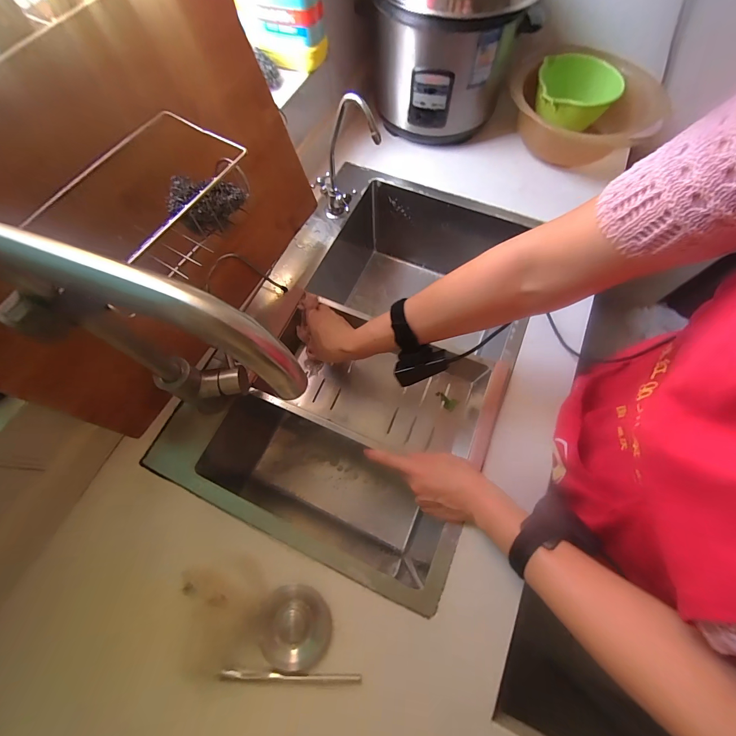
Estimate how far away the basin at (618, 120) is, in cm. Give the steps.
Endpoints: (512, 100), (668, 100)
Real size ≈ 32.1 cm
Apparent size = 668 - 512 = 156 px
Focal length ≈ 330 px
Distance from the camera = focal length · real size / apparent size = 330 · 32.1 / 156 = 67.9 cm
